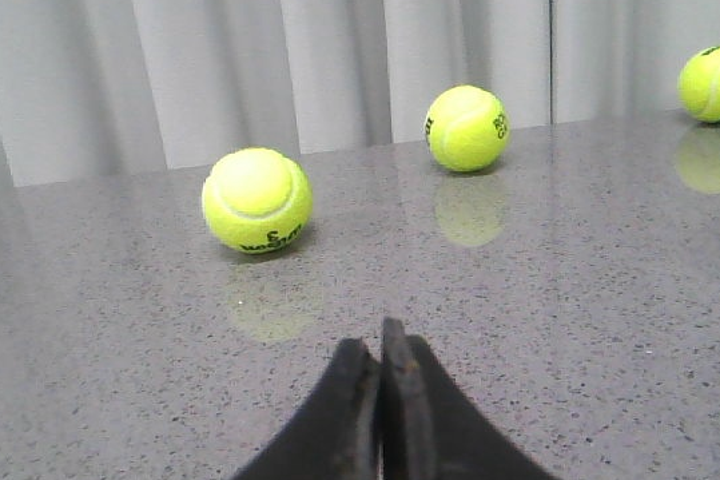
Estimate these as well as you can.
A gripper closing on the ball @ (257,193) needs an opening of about 3 inches.
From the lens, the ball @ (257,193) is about 16 inches away.
